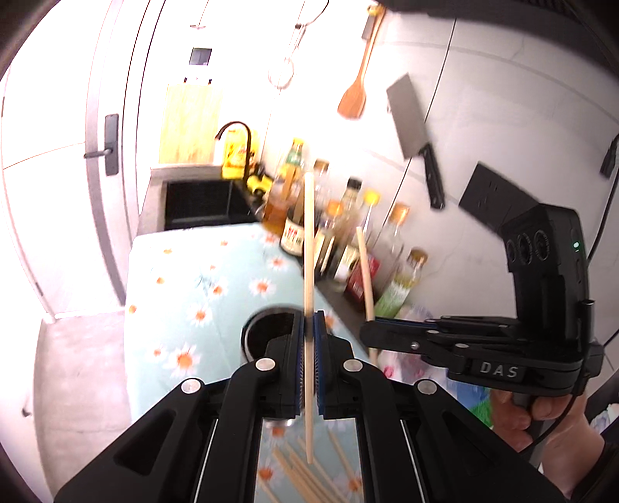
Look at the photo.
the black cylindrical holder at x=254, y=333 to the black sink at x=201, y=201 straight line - 90.0 cm
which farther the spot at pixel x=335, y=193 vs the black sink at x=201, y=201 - the black sink at x=201, y=201
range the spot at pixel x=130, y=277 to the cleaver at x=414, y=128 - 67.9 cm
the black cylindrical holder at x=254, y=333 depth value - 25.2 cm
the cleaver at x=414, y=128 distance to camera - 38.3 cm
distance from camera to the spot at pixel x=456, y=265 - 37.5 cm
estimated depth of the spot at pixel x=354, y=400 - 6.9 cm
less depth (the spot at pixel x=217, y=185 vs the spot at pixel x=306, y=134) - the spot at pixel x=306, y=134
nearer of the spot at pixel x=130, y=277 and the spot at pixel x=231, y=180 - the spot at pixel x=130, y=277
